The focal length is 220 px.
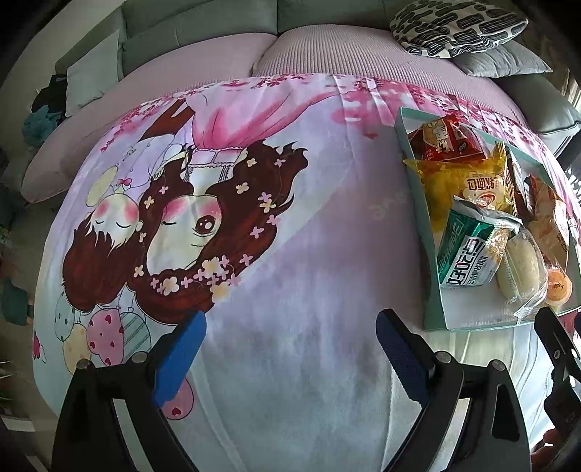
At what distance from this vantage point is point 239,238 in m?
0.18

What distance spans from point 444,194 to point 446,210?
1.2 cm

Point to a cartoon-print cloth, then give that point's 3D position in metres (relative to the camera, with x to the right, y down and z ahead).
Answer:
[290,225], at (0.001, -0.019, 0.179)

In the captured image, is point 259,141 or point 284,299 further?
point 259,141

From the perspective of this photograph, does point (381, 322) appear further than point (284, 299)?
No

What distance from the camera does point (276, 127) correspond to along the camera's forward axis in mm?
229

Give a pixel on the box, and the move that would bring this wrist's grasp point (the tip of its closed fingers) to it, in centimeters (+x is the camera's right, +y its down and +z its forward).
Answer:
(431, 290), offset (9.7, -0.7, -0.3)

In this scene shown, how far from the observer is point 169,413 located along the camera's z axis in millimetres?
124

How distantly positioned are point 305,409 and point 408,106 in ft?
1.19

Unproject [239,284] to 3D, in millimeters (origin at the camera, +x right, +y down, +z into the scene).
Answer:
(-38, 26, 164)

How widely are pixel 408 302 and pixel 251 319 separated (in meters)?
0.12

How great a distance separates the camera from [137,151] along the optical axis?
0.23m

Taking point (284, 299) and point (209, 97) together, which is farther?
point (209, 97)

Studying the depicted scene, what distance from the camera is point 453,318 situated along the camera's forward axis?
13.3 centimetres

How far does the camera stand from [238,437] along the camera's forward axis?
0.384 ft

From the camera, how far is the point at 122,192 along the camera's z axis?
0.680 ft

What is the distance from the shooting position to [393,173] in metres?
0.19

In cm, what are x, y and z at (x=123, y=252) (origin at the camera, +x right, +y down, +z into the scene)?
(-17.2, 0.3, 18.4)

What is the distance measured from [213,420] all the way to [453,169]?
25.6cm
